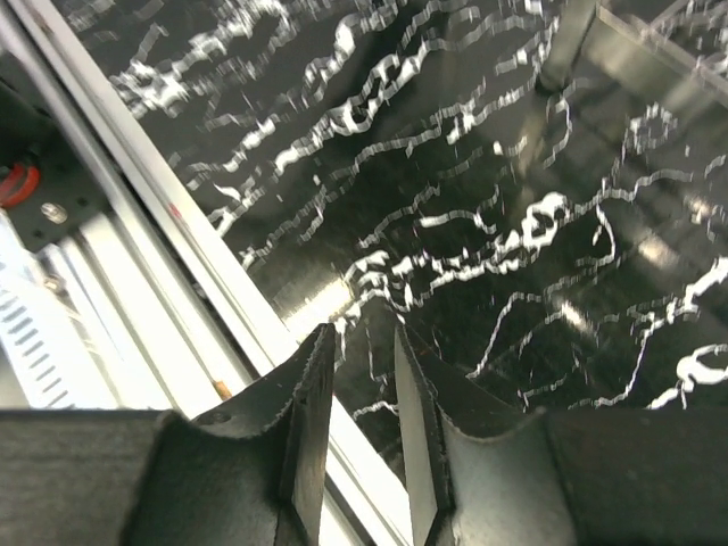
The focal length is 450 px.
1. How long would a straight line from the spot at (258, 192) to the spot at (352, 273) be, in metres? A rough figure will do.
0.10 metres
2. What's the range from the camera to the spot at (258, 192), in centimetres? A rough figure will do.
33 centimetres
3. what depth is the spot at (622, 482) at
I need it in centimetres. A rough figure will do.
3 centimetres
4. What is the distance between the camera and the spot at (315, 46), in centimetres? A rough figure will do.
36 centimetres
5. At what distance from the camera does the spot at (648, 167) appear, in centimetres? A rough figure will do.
30 centimetres
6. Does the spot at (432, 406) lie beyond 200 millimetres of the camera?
no
